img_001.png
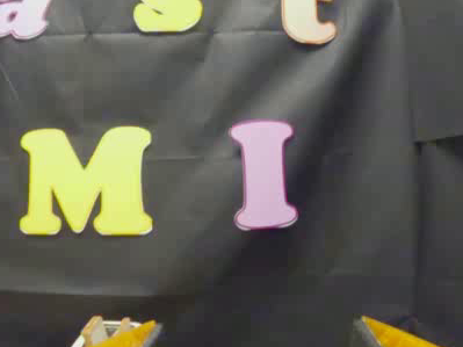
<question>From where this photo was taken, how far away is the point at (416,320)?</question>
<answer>0.892 metres</answer>
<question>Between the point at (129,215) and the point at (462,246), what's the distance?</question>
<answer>0.827 metres</answer>
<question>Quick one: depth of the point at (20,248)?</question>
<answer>0.836 metres</answer>
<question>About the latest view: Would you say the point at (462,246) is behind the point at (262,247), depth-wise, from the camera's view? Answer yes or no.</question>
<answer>no</answer>
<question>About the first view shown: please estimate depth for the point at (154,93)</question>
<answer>0.937 metres</answer>
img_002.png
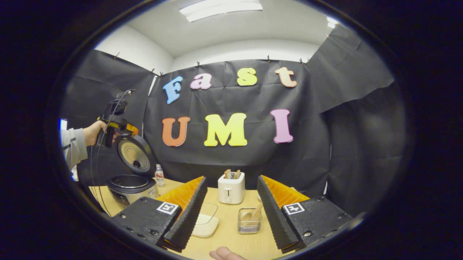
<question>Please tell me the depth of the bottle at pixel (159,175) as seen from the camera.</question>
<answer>0.631 metres</answer>
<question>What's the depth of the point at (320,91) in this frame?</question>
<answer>0.769 metres</answer>
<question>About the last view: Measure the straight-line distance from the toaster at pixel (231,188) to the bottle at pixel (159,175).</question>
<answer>0.513 metres</answer>
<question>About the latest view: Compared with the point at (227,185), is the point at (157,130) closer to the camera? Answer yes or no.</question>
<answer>no</answer>
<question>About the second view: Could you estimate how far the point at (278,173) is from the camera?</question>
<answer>0.820 metres</answer>
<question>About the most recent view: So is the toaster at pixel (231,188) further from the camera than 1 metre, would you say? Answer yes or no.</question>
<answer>no</answer>
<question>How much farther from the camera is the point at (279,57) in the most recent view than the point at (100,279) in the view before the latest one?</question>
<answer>0.143 metres</answer>
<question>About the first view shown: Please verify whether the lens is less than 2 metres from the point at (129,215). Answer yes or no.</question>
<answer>yes</answer>
